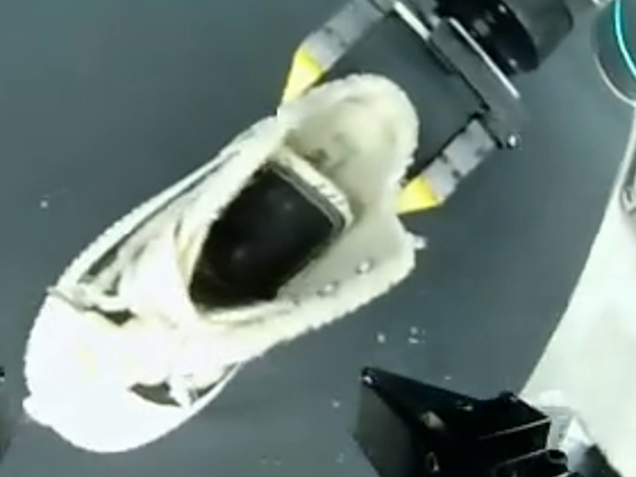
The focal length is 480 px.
Query: Check if point [10, 282] is closer to camera than point [169, 248]. Reply YES or NO.
Result: NO
Query: What's the depth of point [67, 26] in this frame?
Result: 10.6 in
Query: distance point [335, 344] and point [323, 303]
Result: 4.2 in
